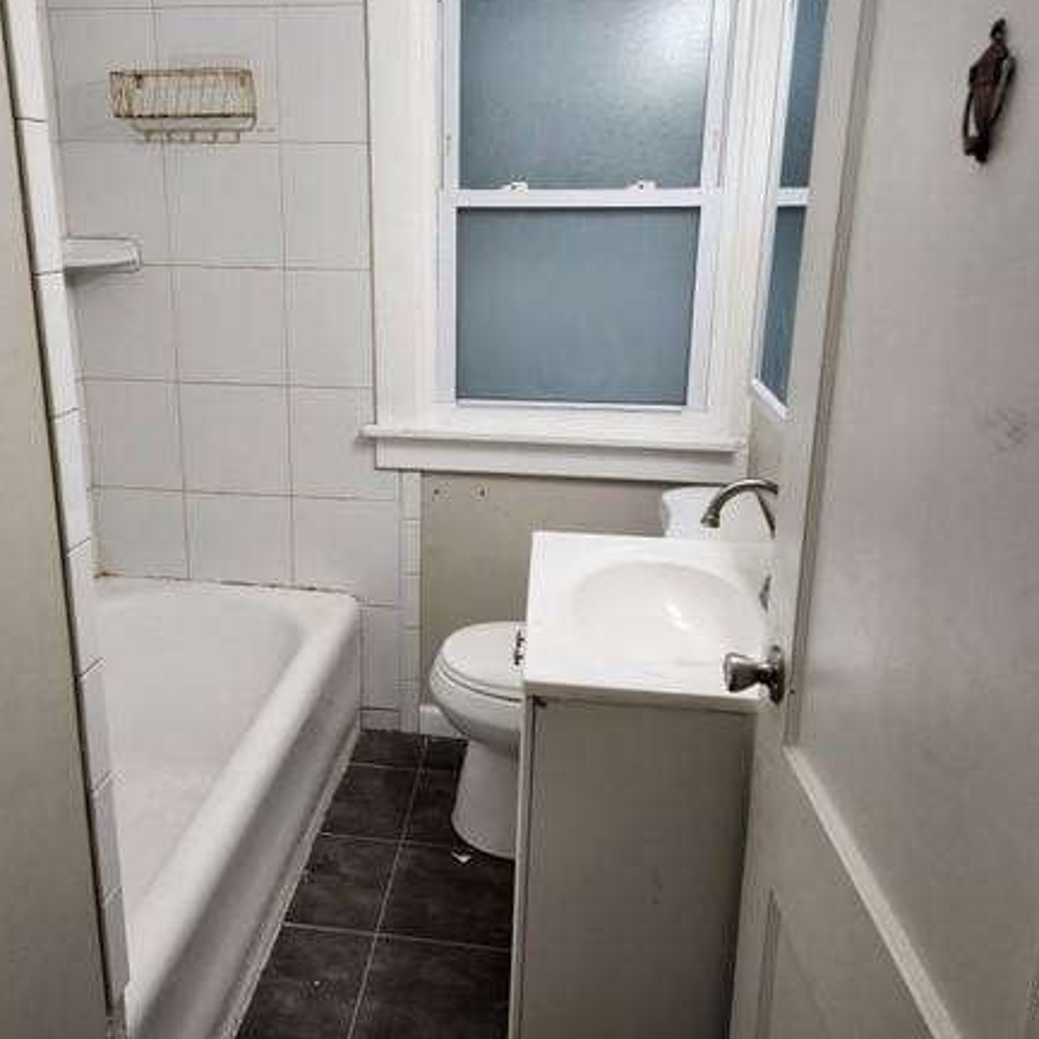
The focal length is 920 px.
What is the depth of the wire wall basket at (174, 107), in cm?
215.4
